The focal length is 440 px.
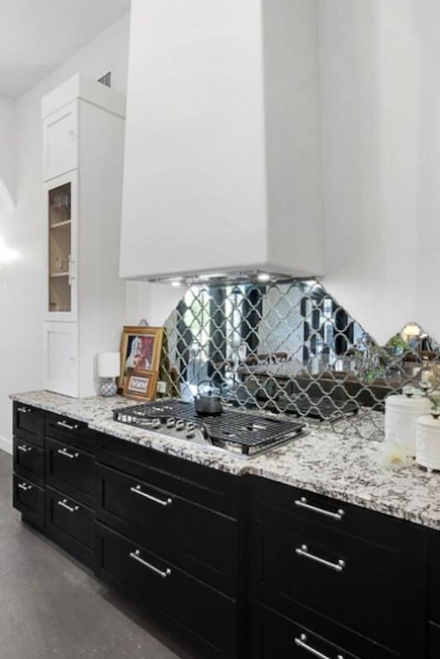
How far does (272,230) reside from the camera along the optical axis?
5.89 feet

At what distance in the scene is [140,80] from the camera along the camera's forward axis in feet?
7.35

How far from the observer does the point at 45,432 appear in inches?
102

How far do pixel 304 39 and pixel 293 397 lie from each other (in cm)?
171

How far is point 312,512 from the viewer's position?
1.46m

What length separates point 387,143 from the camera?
201 cm

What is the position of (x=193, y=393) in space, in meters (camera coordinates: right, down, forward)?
(-0.17, 0.40, 2.70)

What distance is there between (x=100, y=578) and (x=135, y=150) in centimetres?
221

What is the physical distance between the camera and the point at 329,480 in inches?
57.5

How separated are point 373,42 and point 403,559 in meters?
2.08

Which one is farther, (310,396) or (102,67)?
(102,67)

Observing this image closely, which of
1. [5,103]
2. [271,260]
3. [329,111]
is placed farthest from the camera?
[5,103]

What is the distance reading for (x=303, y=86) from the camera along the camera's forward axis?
2055 mm

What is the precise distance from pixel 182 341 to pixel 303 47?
166 centimetres

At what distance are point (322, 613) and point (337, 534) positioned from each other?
279 mm

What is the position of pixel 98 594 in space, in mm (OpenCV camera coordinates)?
(-634, 1376, 2223)

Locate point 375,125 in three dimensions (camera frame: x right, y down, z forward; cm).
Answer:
(69, -92, 204)

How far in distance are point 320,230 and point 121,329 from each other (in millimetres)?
1565

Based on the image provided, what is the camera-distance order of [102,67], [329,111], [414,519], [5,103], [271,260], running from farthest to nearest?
[5,103] > [102,67] > [329,111] > [271,260] > [414,519]

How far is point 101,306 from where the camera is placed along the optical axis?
2.92 metres

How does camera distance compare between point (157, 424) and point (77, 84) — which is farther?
point (77, 84)

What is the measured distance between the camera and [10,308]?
4.28 meters

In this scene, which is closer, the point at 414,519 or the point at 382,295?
the point at 414,519
